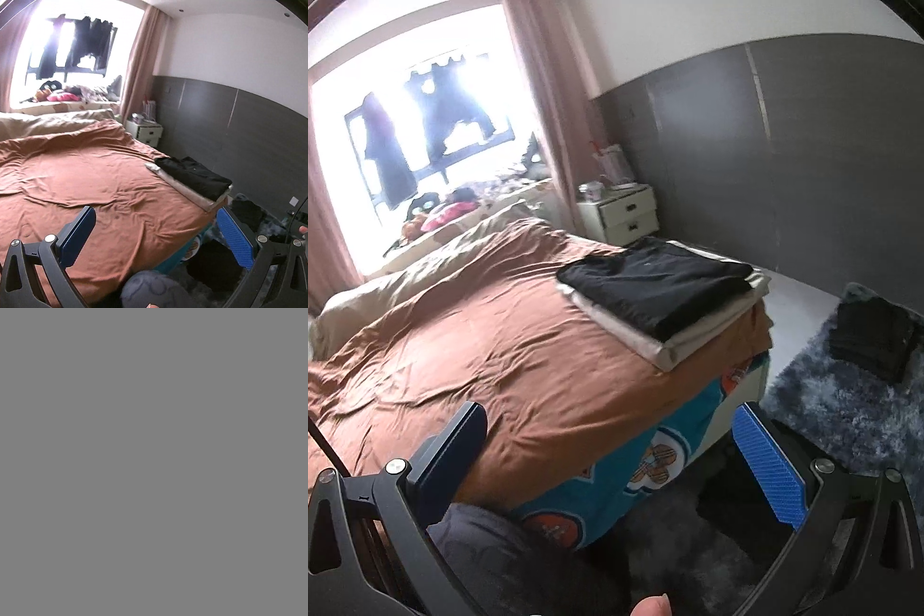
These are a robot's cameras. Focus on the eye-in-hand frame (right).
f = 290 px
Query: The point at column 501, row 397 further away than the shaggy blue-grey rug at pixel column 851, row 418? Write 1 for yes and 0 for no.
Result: 0
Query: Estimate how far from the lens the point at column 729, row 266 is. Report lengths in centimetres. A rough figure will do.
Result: Around 58 centimetres.
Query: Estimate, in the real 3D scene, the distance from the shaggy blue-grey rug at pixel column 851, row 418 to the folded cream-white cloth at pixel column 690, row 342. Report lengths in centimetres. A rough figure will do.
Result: Around 62 centimetres.
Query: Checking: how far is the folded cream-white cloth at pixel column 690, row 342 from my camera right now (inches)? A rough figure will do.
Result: Around 19 inches.
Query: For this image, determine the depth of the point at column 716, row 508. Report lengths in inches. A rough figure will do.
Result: Around 22 inches.
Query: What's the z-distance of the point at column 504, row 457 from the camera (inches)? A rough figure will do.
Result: Around 15 inches.
